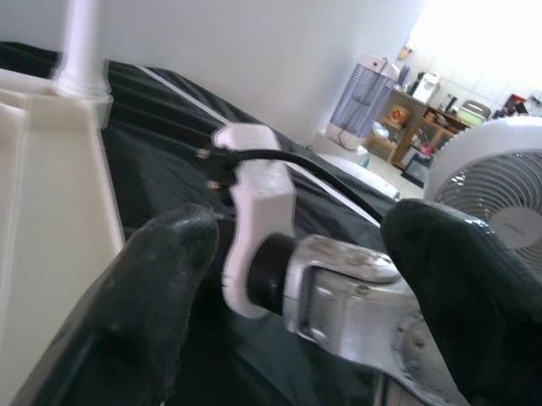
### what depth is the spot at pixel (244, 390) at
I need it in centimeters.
Around 19.0cm.

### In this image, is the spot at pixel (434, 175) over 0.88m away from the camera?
No.

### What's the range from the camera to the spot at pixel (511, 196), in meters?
Around 0.335m.

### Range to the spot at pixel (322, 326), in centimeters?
Around 19.1cm.

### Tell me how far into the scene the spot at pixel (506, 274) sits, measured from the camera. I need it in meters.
Around 0.062m.

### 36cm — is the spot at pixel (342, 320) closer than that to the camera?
Yes.

